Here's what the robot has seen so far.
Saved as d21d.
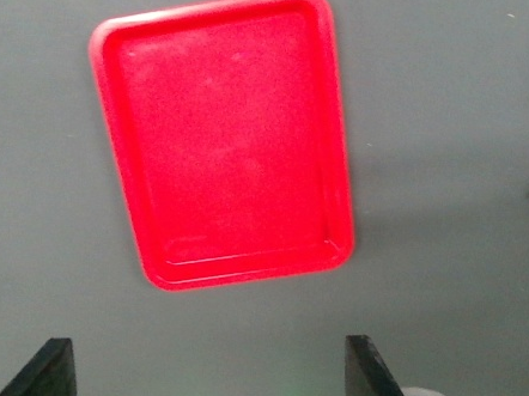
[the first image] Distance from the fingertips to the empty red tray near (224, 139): 417mm.
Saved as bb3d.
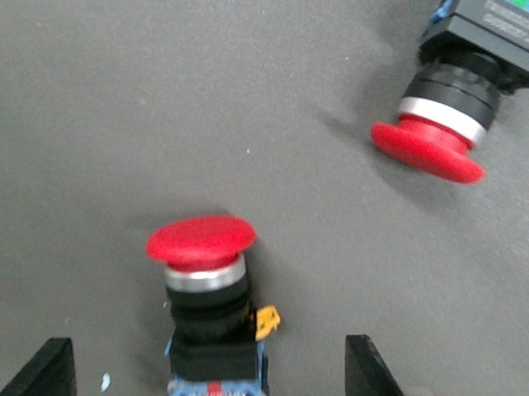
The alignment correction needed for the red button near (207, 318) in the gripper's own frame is 1mm to the left and 19mm up.
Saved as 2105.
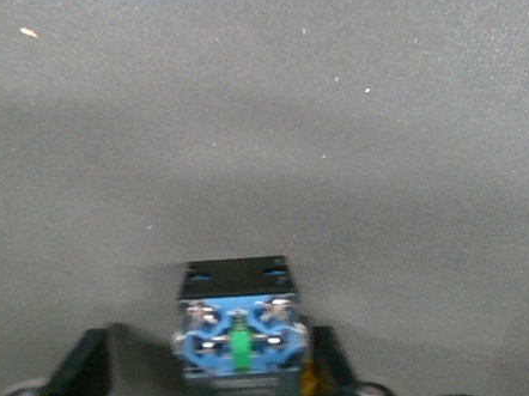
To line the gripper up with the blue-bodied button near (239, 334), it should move 10mm to the right and 25mm up.
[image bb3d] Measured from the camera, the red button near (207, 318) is 160mm away.
